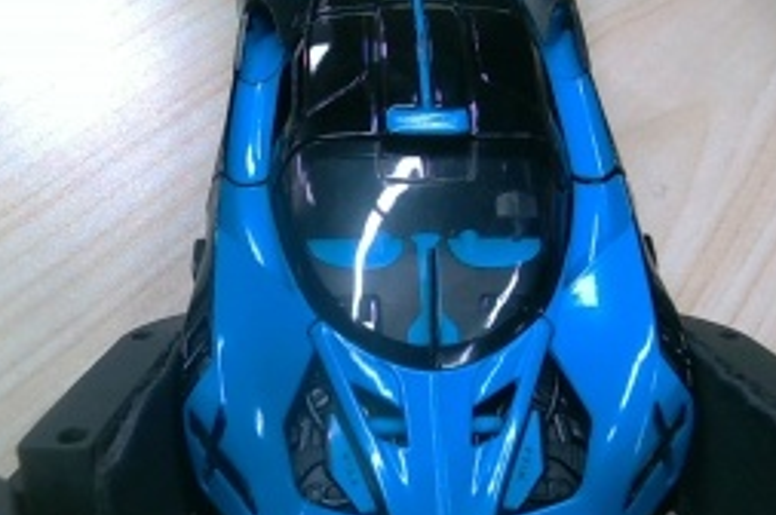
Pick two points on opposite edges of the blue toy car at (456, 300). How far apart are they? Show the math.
True size ≈ 5.9 cm
Edges: (194, 300), (667, 300)
Size in the image = 667 - 194 = 473 px
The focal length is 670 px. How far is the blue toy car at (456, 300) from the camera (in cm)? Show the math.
Distance from the camera = focal length * true size / size in the image = 670 * 5.9 / 473 = 8.4 cm
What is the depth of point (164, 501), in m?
0.075
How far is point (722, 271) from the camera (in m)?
0.123
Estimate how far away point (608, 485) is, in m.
0.075
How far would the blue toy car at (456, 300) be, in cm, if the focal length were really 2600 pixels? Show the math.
Distance from the camera = focal length * true size / size in the image = 2600 * 5.9 / 473 = 32.4 cm
